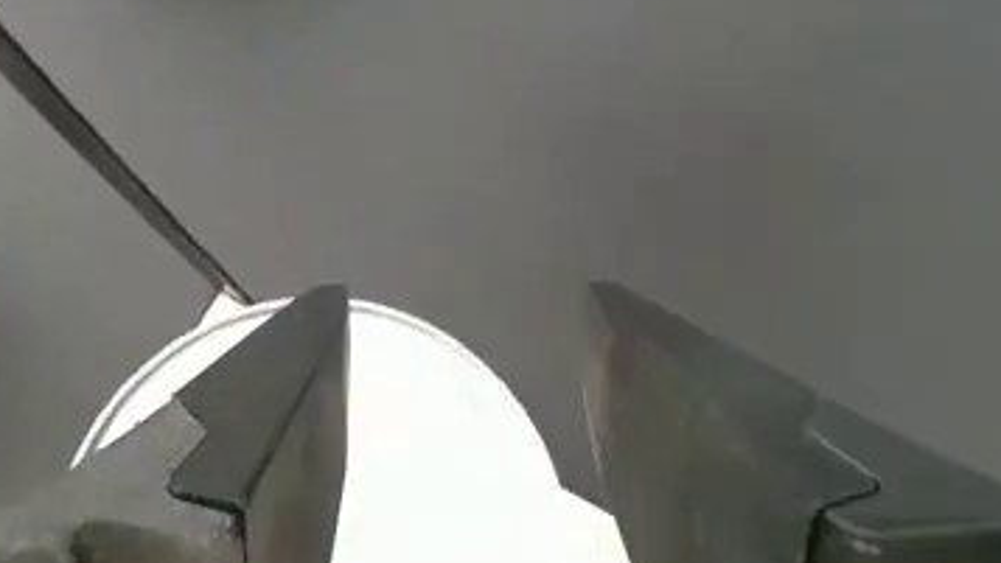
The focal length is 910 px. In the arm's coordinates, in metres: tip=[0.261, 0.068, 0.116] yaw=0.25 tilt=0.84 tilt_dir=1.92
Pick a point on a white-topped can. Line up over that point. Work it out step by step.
White-topped can: pixel (407, 480)
Going straight down, the gripper lands at: (462, 391)
Offset right in the picture ≈ -0.007 m
Offset up in the picture ≈ -0.013 m
Picture right, in the arm's axes = (cos(yaw), sin(yaw)) = (cos(0.25), sin(0.25)) = (0.969, 0.247)
Picture up, in the arm's axes = (-sin(yaw), cos(yaw)) = (-0.247, 0.969)
Move = offset right · picture right + offset up · picture up = -0.007 · (0.969, 0.247) + (-0.013) · (-0.247, 0.969) = (-0.004, -0.014) m
Goal = tip + move = (0.261, 0.068) + (-0.004, -0.014) = (0.257, 0.054) m
Length of the move = √((-0.004)² + (-0.014)²) = 0.015 m
Lined up to begin with (within 0.02 m)? 0.015 < 0.02, so yes
